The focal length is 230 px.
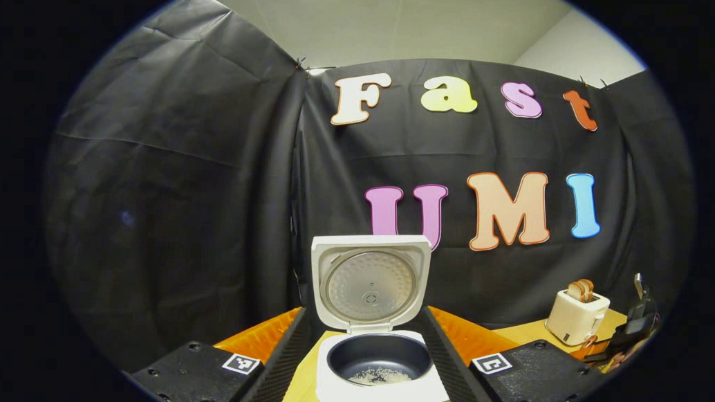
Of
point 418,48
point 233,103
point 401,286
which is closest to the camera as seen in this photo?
point 401,286

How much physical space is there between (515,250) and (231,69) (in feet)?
3.820

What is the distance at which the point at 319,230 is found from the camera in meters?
0.826

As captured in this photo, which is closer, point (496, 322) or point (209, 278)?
point (209, 278)

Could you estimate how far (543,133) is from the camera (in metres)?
0.593

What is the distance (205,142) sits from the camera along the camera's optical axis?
443 mm

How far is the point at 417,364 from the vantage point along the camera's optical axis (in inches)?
13.28

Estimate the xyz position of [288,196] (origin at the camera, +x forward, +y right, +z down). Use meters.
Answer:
(0.802, -0.258, -0.019)

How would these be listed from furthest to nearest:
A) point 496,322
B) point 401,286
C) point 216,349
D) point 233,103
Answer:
point 496,322
point 233,103
point 401,286
point 216,349

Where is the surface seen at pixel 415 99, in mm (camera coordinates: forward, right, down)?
(801, 234, -475)

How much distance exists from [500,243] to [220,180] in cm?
89.7

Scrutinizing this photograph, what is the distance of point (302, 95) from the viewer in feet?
3.116

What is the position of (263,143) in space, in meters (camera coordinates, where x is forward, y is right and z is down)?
(0.715, -0.334, -0.234)

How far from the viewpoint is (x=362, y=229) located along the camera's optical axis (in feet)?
2.757

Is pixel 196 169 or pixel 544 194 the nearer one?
pixel 196 169

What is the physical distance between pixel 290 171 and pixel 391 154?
1.293 ft

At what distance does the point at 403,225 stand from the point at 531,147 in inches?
23.76

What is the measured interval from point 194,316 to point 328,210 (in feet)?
2.081

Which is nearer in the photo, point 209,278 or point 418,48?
point 209,278

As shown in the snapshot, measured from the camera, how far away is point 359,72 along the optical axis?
36.57 inches

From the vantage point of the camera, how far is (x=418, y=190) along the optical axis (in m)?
0.757

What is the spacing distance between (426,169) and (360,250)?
496 millimetres

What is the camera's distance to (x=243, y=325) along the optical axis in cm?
49.4
